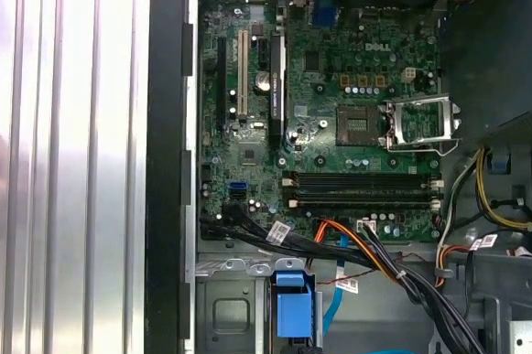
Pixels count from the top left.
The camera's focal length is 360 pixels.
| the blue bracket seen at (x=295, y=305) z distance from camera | 0.220 m. |
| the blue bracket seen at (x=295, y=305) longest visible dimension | 0.040 m. |
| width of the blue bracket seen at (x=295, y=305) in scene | 0.021 m. |
